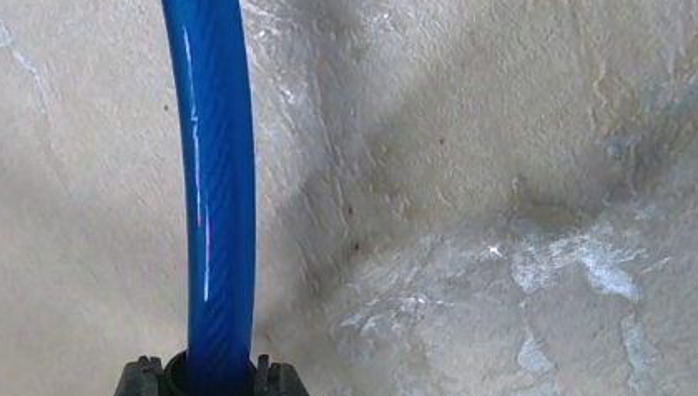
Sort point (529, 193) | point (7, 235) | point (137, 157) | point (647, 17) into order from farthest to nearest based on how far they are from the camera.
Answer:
1. point (7, 235)
2. point (137, 157)
3. point (529, 193)
4. point (647, 17)

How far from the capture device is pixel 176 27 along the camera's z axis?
10.8 centimetres

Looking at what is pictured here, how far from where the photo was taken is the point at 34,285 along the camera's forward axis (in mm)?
203

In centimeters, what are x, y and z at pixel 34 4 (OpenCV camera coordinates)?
(-7.0, -4.3, 15.3)

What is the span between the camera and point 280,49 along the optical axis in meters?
0.141

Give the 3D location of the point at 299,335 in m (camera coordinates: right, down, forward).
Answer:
(-0.012, 0.034, 0.177)

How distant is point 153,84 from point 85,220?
49 millimetres

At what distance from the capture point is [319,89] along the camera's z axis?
142mm

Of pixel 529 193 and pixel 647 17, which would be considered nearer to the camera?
pixel 647 17

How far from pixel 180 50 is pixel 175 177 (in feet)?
0.195

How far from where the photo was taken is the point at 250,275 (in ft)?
0.431

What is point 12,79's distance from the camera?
166 millimetres

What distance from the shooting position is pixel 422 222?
150 millimetres

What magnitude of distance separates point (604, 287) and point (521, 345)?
0.022 meters

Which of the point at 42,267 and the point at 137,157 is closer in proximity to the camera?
the point at 137,157

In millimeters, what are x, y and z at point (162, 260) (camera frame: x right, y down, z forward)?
(-48, 16, 180)

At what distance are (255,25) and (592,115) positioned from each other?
62mm

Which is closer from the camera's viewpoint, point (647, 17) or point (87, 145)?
point (647, 17)

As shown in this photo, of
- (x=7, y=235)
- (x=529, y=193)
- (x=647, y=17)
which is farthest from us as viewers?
(x=7, y=235)

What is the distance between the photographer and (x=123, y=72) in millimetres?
155

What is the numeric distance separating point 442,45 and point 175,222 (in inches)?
3.06

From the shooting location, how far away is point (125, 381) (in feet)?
0.422

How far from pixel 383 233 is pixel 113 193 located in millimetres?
69
